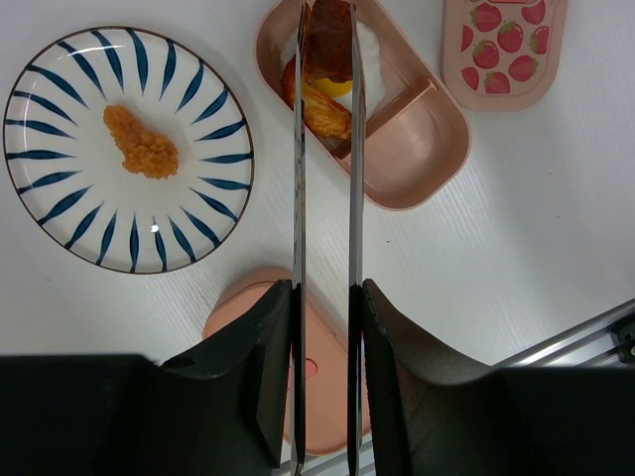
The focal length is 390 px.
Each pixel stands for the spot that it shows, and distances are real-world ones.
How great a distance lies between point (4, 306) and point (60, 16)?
0.877 feet

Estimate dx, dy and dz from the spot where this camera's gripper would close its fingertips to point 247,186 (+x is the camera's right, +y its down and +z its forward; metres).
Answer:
(-0.067, -0.065, 0.192)

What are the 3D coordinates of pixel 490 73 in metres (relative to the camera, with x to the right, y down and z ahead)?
(0.144, -0.141, 0.329)

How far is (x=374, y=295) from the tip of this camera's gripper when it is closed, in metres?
0.03

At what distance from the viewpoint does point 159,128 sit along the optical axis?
1.071ft

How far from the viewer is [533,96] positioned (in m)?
0.34

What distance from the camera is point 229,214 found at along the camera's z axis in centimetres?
34.8

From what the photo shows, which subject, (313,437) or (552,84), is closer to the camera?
(552,84)

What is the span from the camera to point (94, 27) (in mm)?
306

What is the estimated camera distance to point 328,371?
0.36m

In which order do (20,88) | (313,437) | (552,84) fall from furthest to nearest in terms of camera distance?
(313,437) > (552,84) > (20,88)

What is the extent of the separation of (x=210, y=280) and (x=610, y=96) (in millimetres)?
408

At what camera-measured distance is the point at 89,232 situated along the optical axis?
1.130ft

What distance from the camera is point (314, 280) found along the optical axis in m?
0.38

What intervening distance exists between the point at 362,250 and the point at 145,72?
0.24 meters

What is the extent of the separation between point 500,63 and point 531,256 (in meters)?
0.19

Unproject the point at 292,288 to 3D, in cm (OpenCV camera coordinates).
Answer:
(-1.0, 1.7, 13.2)

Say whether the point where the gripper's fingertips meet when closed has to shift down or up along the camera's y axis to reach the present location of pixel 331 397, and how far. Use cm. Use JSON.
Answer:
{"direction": "down", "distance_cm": 13.1}

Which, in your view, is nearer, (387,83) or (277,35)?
(277,35)

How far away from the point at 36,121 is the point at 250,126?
0.17 metres

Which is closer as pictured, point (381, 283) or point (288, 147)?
point (288, 147)

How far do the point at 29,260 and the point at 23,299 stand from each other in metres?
0.04

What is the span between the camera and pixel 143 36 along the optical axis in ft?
0.99

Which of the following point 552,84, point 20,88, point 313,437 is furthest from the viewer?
point 313,437

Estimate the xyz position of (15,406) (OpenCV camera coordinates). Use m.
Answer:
(-0.026, 0.014, 0.032)

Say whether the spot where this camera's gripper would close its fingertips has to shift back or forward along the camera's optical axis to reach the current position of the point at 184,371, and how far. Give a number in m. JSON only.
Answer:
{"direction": "back", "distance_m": 0.115}

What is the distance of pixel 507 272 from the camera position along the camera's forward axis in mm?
392
